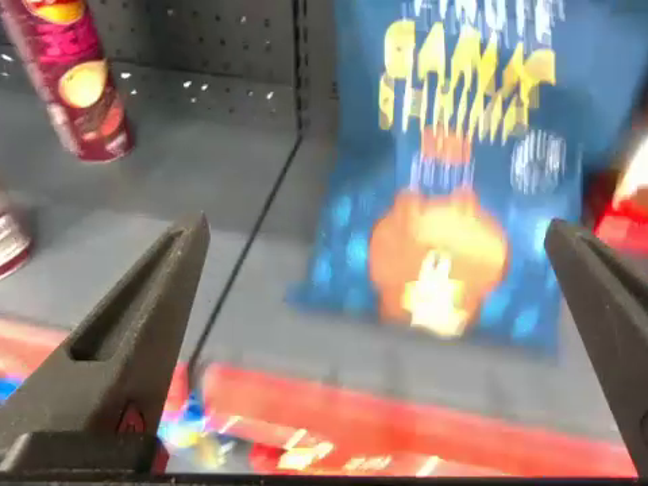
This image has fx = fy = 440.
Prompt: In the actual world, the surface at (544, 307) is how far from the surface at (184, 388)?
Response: 0.259 meters.

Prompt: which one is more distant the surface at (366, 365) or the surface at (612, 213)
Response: The surface at (612, 213).

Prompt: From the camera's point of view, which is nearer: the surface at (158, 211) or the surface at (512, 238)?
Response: The surface at (512, 238).

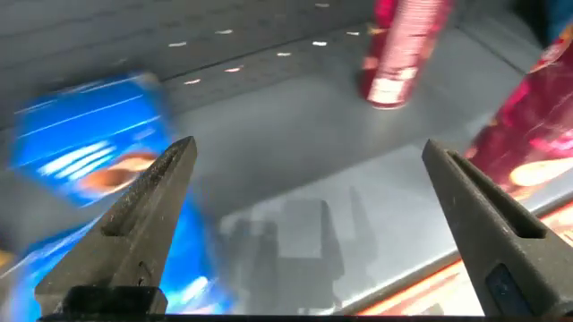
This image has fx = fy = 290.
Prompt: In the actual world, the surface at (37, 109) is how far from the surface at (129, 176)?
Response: 0.084 meters.

